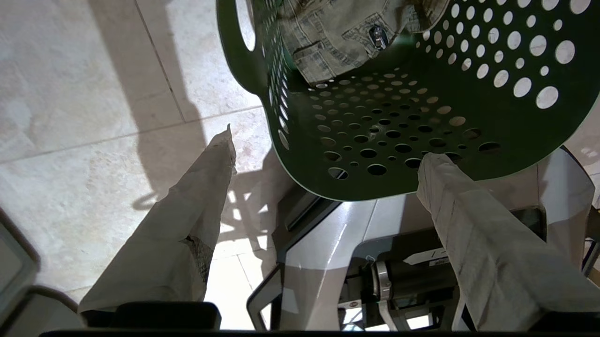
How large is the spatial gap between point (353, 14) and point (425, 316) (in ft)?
1.778

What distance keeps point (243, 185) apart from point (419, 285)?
15.62 inches

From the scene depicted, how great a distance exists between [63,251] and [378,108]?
782 millimetres

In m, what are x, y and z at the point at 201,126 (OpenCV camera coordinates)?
(-0.189, -0.089, 0.586)

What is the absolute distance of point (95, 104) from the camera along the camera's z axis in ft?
1.794

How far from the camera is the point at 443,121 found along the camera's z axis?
0.361 metres

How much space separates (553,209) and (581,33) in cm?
25.3

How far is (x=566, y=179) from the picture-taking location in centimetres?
38.3

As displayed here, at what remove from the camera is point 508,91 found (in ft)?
1.080

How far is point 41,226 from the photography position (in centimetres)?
67.4

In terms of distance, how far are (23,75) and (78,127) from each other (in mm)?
111

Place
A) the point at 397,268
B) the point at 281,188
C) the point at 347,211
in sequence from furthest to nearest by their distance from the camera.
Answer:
1. the point at 281,188
2. the point at 397,268
3. the point at 347,211

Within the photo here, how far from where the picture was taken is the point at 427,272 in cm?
50.5

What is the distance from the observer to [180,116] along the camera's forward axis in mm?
572

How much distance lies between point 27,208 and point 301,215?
0.627 metres

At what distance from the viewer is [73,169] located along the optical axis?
608 millimetres

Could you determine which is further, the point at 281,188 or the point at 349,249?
the point at 281,188

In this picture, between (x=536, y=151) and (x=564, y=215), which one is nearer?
(x=536, y=151)

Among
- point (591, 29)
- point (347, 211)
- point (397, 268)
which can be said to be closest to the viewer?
point (591, 29)

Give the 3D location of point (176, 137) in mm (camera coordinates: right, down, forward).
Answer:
(-241, -69, 593)

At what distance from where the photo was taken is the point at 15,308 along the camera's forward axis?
0.682 m

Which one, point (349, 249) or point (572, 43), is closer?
point (572, 43)

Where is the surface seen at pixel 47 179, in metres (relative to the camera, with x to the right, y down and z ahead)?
(-0.515, 0.014, 0.615)
